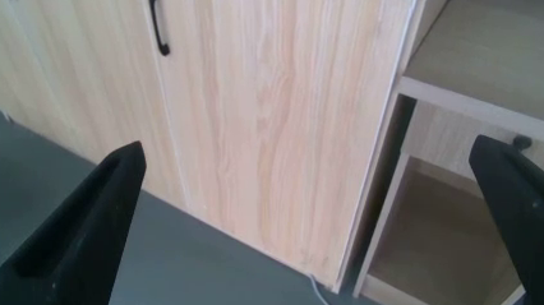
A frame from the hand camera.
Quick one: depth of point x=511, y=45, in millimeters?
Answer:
Maybe 618 millimeters.
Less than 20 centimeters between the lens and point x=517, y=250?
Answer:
yes
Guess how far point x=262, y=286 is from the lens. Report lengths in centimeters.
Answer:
Its depth is about 106.5 centimeters.
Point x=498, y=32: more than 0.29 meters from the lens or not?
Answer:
yes
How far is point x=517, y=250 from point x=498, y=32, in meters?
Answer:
Approximately 0.637 meters.
